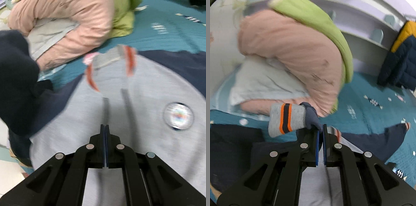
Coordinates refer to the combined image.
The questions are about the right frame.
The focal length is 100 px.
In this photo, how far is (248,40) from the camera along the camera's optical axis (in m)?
0.246

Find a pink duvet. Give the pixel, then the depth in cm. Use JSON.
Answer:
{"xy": [297, 55], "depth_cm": 27.6}

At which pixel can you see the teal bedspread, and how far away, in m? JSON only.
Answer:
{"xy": [376, 111], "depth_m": 0.552}

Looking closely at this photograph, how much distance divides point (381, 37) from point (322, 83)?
31.07 inches

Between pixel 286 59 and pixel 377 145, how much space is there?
1.804ft

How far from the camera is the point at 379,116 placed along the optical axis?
0.520 metres

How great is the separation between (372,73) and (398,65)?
40.5 centimetres

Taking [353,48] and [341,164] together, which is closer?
[341,164]

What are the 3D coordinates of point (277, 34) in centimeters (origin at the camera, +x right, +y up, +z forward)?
(-11.6, 21.2, 23.5)

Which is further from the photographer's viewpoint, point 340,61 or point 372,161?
point 340,61

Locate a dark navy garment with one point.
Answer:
(230, 150)

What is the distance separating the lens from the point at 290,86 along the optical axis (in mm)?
356

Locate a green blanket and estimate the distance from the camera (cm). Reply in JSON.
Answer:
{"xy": [320, 20], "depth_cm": 26.7}

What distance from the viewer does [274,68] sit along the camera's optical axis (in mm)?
328

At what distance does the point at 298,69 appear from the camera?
31.1 centimetres

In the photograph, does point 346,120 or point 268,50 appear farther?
point 346,120

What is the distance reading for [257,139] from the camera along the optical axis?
1.004ft

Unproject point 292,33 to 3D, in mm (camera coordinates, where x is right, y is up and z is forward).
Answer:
(-68, 212, 239)

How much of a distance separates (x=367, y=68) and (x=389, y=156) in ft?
2.863

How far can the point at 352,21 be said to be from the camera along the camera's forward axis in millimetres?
540

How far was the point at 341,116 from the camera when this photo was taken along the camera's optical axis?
1.621ft
